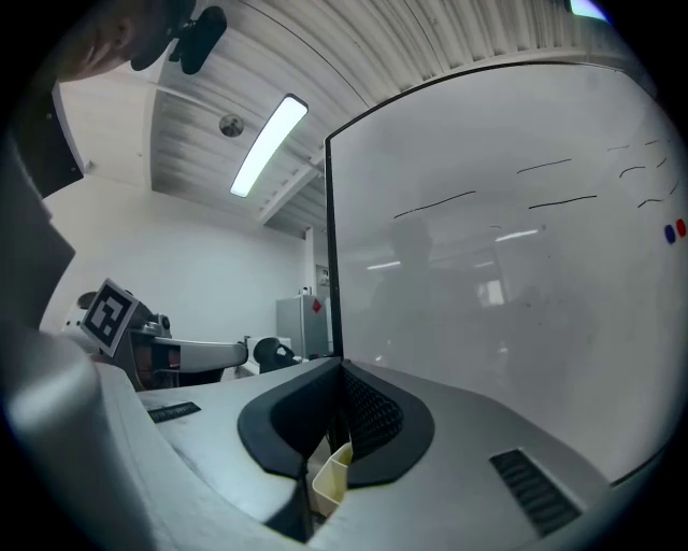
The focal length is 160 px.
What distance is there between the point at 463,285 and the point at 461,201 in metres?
0.121

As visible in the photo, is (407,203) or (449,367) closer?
(449,367)

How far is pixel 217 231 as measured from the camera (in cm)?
204.3

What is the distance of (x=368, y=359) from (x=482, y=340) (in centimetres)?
16.2

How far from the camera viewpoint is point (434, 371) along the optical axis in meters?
0.178

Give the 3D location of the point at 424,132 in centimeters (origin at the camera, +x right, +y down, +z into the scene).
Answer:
(15.9, -27.7, 23.9)

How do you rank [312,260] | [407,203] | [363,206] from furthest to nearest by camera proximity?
[312,260], [363,206], [407,203]

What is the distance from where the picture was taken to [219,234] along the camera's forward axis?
2062 mm

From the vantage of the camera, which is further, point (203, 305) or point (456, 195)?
point (203, 305)

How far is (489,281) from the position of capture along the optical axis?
0.525 feet

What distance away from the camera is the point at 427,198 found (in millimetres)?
224

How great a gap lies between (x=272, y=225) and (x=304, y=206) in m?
0.716

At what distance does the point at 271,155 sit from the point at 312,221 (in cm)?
192.2

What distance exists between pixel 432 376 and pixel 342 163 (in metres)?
0.460

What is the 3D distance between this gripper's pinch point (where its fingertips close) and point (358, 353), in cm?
16.2

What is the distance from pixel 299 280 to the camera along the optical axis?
2993 millimetres

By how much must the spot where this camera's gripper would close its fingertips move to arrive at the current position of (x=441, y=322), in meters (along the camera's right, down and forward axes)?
(0.134, 0.010, 0.081)

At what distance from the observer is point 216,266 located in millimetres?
1955

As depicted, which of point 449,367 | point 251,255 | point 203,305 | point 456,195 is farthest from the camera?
point 251,255

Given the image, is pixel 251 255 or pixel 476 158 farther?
pixel 251 255

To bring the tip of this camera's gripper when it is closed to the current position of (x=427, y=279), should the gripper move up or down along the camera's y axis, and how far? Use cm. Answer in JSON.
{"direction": "up", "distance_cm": 4.6}

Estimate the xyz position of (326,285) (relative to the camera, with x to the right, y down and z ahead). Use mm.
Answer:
(-335, 233, 3173)

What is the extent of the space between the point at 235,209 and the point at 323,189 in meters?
1.487

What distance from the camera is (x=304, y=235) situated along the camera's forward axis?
334.3 centimetres

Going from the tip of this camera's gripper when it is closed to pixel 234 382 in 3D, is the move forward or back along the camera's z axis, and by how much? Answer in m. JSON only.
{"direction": "back", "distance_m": 0.040}

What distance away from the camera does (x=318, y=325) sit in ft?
7.575

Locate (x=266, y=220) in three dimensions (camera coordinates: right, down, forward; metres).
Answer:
(-1.313, -0.917, 2.536)
